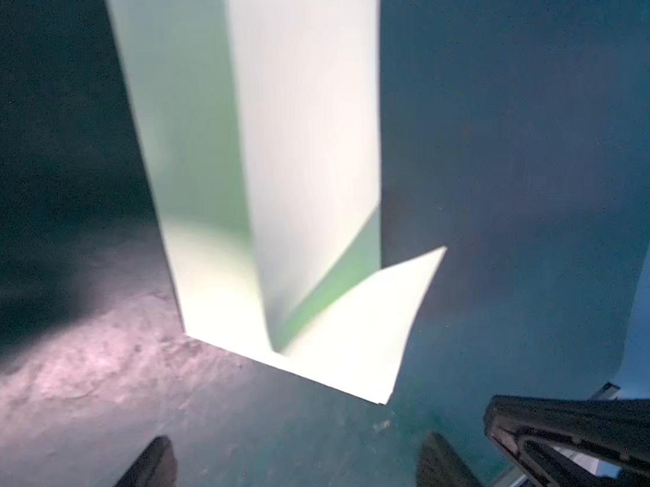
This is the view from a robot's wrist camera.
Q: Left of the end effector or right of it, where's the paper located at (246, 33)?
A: left
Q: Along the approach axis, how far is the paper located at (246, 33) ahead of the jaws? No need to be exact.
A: approx. 3 in
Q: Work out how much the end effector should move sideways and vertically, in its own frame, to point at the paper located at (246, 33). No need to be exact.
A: left by 1 in, up by 3 in
